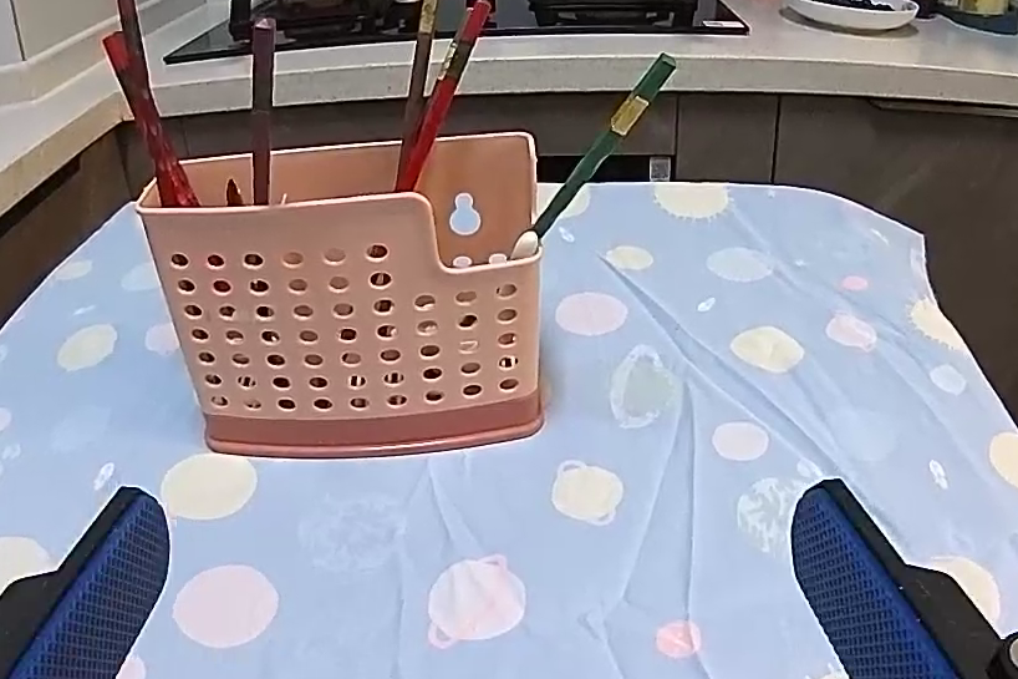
> With the gripper opened to 2.9 inches, will the pink perforated utensil holder fit between the fingers?
(1) Yes (2) No
2
